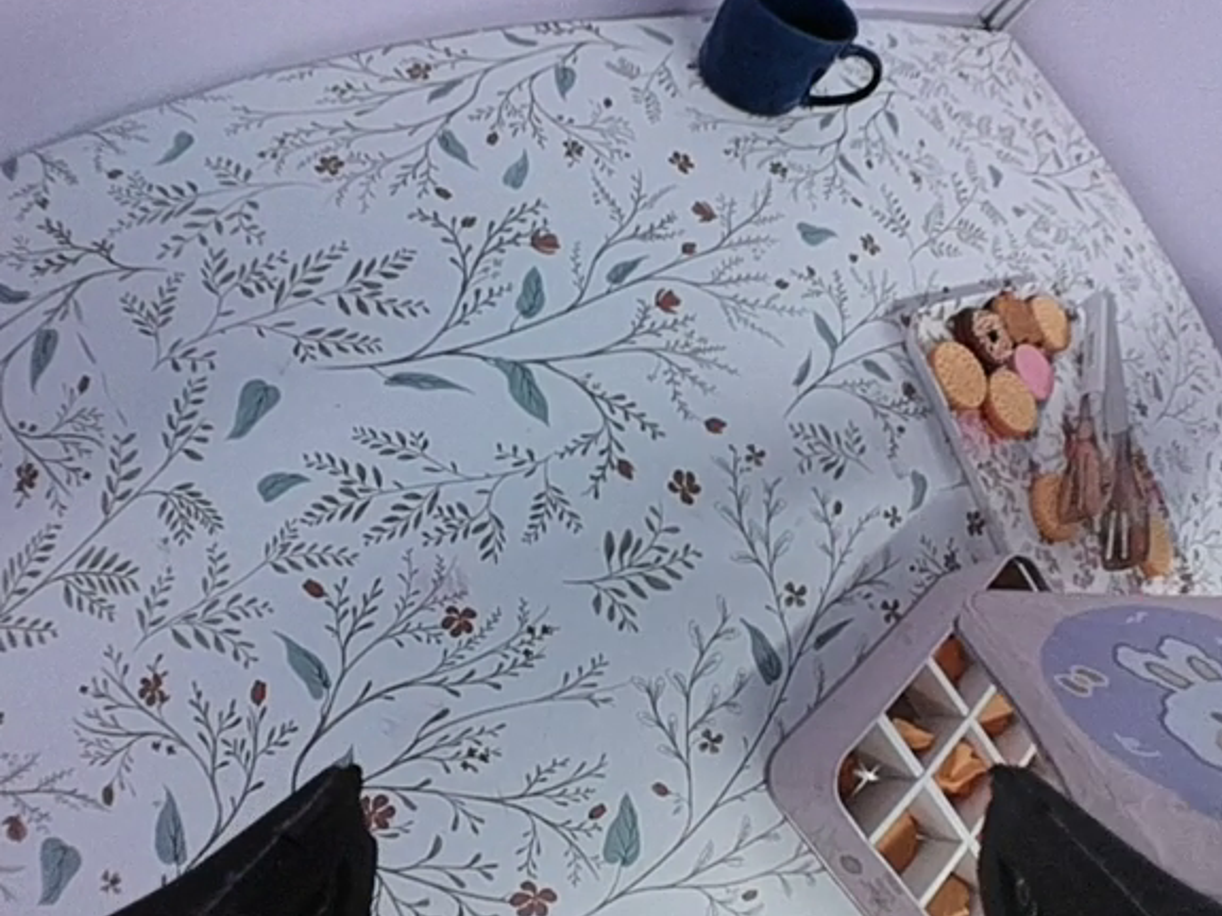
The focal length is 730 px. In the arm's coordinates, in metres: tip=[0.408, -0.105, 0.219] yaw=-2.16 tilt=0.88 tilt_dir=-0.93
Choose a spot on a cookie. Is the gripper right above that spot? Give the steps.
Cookie: pixel (961, 377)
Where the gripper would land: (481, 747)
Gap right in the picture ≈ 0.282 m
Gap up in the picture ≈ 0.219 m
Picture right, in the arm's axes = (cos(yaw), sin(yaw)) = (cos(-2.16), sin(-2.16)) = (-0.556, -0.831)
Picture up, in the arm's axes = (-sin(yaw), cos(yaw)) = (0.831, -0.556)
Move = gap right · picture right + gap up · picture up = 0.282 · (-0.556, -0.831) + 0.219 · (0.831, -0.556) = (0.025, -0.356) m
Goal = tip + move = (0.408, -0.105) + (0.025, -0.356) = (0.433, -0.461) m
Distance to move = √(0.025² + (-0.356)²) = 0.357 m
Lined up (within 0.02 m)? 0.357 ≥ 0.02, so no
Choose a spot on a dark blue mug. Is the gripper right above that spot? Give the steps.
Dark blue mug: pixel (772, 41)
Where the gripper would land: (481, 747)
Gap right in the picture ≈ 0.125 m
Gap up in the picture ≈ 0.405 m
Picture right, in the arm's axes = (cos(yaw), sin(yaw)) = (cos(-2.16), sin(-2.16)) = (-0.556, -0.831)
Picture up, in the arm's axes = (-sin(yaw), cos(yaw)) = (0.831, -0.556)
Move = gap right · picture right + gap up · picture up = 0.125 · (-0.556, -0.831) + 0.405 · (0.831, -0.556) = (0.267, -0.329) m
Goal = tip + move = (0.408, -0.105) + (0.267, -0.329) = (0.675, -0.434) m
Distance to move = √(0.267² + (-0.329)²) = 0.424 m
Lined up (within 0.02 m)? 0.424 ≥ 0.02, so no
